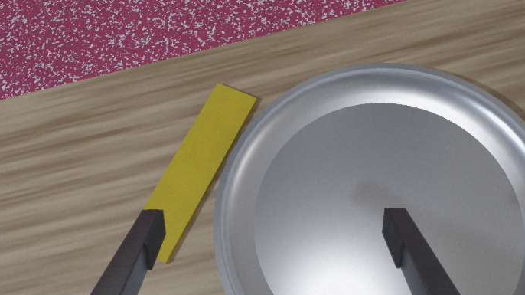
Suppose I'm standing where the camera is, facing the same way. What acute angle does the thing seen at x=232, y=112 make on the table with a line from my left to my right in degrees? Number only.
63
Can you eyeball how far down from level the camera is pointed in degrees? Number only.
66
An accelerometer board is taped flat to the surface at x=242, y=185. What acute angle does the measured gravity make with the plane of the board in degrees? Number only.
65
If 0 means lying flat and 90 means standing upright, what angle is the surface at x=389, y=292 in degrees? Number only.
0
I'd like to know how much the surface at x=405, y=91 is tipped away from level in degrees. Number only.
22
